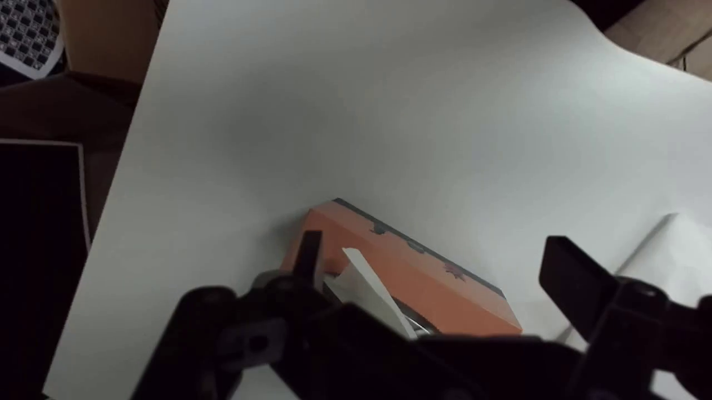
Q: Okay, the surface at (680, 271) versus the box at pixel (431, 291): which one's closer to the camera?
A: the box at pixel (431, 291)
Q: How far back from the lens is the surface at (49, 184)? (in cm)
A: approx. 131.2 centimeters
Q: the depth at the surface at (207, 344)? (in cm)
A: approx. 9.0 centimeters
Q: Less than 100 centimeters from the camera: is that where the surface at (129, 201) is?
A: yes
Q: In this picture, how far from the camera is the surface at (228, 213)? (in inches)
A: approx. 22.2 inches
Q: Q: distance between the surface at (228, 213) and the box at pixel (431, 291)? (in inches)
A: approx. 12.2 inches
